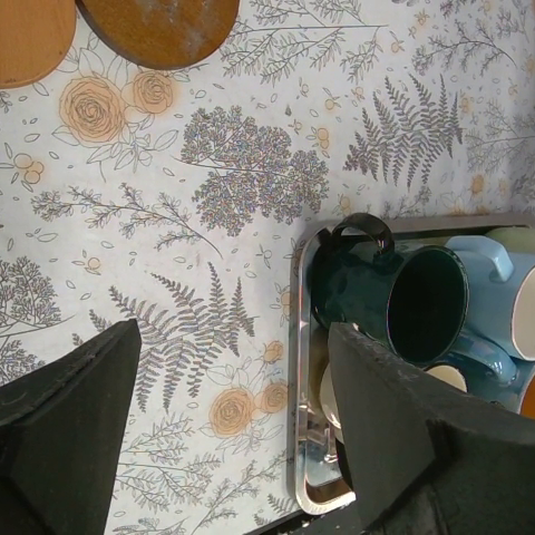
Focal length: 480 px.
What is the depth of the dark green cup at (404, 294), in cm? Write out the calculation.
True size ≈ 12.2 cm
Opposite edges: (315, 257), (464, 319)
Size in pixels = √((464 - 315)² + (319 - 257)²) = 161 px
Depth = focal length · true size / size in pixels = 480 · 12.2 / 161 = 36.4 cm
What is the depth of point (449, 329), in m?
0.365
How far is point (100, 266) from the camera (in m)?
0.303
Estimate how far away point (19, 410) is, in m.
0.078
